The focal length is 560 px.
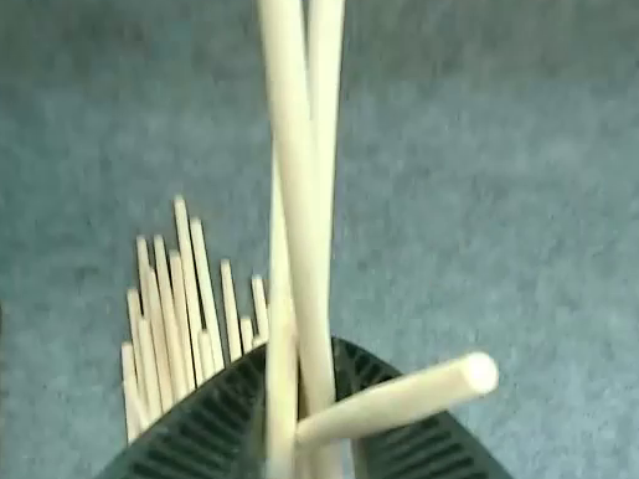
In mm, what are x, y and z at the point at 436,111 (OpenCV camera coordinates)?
(66, -72, 313)

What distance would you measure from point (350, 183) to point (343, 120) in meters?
0.036

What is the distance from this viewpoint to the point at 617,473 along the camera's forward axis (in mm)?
274

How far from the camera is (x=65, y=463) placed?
0.263m

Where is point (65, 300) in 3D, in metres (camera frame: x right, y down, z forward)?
(-0.123, 0.030, 0.279)

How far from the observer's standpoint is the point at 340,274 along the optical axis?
0.290m

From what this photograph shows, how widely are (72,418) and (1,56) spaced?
0.191 metres

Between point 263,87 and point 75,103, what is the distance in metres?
0.098

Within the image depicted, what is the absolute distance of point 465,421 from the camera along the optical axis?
27.7 cm

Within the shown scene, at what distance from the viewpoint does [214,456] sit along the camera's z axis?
9.2 centimetres

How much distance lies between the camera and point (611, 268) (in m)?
0.298

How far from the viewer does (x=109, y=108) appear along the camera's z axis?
0.301 m

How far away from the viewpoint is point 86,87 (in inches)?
11.92

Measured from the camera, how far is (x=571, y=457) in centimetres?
27.5

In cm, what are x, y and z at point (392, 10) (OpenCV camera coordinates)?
(4.3, -13.3, 32.4)

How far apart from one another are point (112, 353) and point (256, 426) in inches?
7.64

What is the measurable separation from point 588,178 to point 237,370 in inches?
10.45

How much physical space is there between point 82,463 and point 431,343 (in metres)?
0.174
